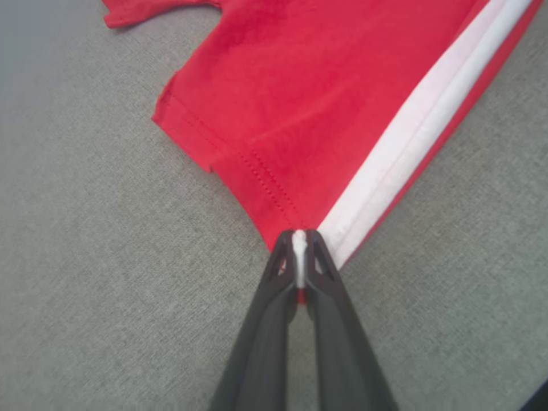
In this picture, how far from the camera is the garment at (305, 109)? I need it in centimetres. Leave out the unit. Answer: 14.5
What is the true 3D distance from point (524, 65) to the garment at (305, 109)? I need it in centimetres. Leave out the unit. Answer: 11.4
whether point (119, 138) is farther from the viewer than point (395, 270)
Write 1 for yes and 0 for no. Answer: 1
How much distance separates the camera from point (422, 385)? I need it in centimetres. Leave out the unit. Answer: 10.3
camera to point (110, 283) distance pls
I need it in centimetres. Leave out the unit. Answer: 14.9
